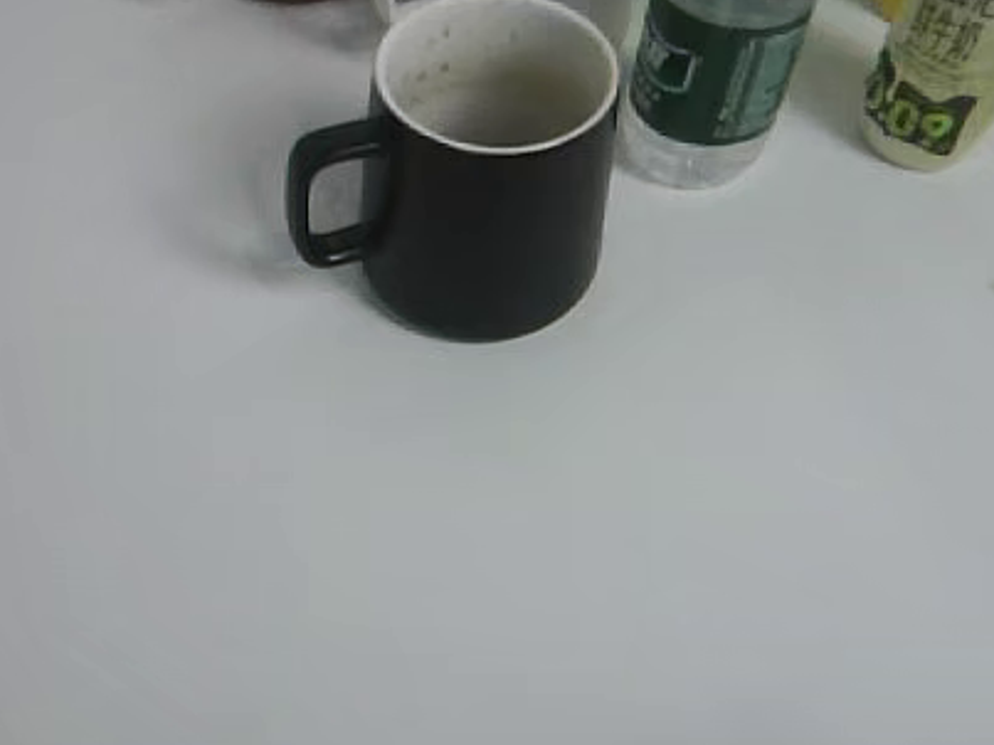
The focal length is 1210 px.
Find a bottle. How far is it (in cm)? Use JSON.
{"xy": [718, 45], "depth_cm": 43.2}
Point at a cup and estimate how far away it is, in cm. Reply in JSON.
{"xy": [437, 210], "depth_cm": 40.3}
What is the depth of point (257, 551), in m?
0.399
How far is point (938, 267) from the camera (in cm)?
46.7
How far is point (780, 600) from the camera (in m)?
0.389
